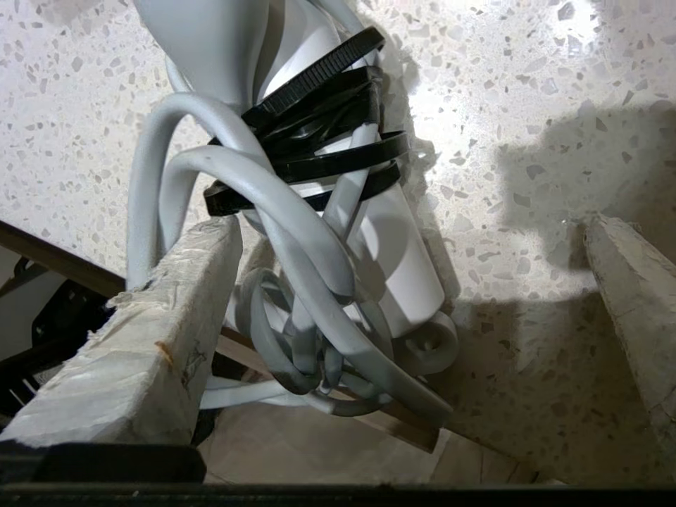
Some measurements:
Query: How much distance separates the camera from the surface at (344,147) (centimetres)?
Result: 11.5cm
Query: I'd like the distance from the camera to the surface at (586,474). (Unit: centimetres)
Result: 13.9cm
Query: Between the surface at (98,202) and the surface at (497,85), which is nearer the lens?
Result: the surface at (497,85)
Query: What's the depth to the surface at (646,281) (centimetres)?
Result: 8.4cm
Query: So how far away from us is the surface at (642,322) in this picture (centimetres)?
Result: 8.4cm
